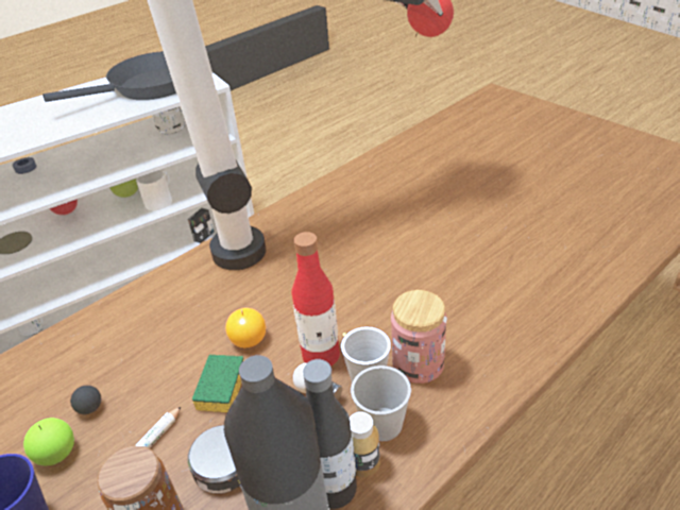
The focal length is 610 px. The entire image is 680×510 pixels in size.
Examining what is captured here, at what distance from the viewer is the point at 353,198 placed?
1.29 m

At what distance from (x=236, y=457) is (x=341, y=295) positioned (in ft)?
1.67

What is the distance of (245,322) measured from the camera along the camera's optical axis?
95.4 centimetres

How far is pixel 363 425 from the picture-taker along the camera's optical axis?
0.76 metres

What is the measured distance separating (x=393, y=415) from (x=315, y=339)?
0.17 m

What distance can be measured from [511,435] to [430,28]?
109.3 centimetres

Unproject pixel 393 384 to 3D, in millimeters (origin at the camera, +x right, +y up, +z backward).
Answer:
(74, -177, -845)

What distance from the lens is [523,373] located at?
0.91 m

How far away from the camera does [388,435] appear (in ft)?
2.71

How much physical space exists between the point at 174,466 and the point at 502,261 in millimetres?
644

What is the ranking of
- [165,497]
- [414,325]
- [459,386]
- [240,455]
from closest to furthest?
[240,455] < [165,497] < [414,325] < [459,386]

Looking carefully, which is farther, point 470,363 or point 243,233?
point 243,233

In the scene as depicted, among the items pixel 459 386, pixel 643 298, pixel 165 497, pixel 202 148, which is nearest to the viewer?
pixel 165 497

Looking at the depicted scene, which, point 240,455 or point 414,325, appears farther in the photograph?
point 414,325

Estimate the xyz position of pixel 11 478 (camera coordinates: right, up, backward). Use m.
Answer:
(-0.417, -0.284, -0.780)

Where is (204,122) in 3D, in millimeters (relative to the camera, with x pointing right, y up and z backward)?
(-212, 207, -963)

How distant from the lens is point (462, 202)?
4.113 ft

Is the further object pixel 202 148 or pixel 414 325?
pixel 202 148

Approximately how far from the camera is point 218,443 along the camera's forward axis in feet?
2.67

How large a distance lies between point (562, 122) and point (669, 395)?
2.712ft

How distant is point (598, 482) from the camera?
1.51m

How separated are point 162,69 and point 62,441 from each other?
46.93 inches

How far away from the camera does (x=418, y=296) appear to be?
0.87 meters
